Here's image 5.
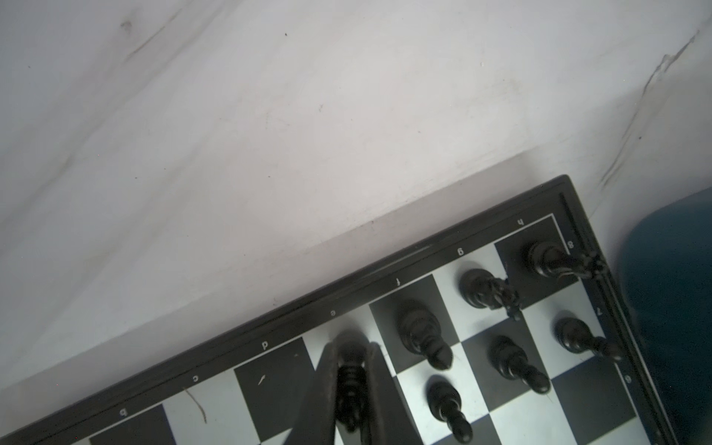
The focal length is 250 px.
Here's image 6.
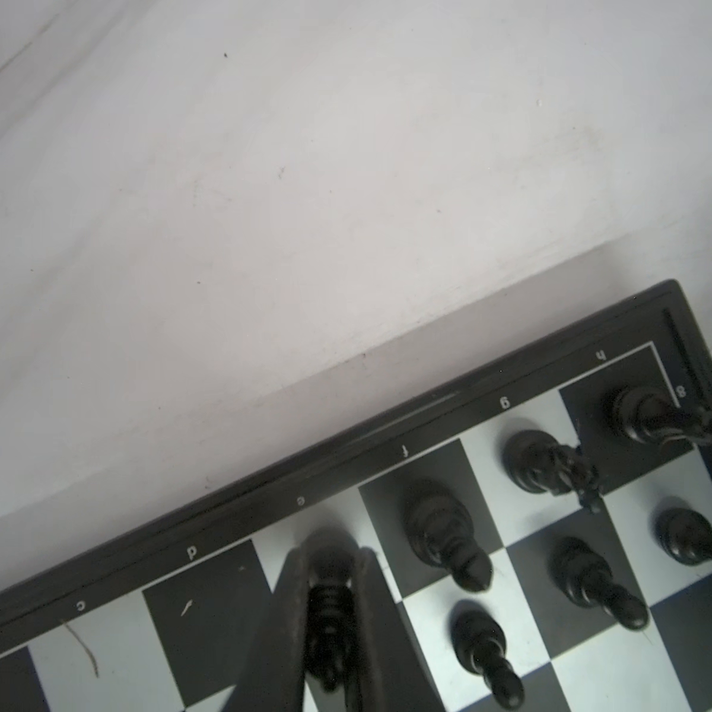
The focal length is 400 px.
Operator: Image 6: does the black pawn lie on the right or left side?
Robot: Right.
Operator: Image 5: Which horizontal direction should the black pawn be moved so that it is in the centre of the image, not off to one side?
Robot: Left.
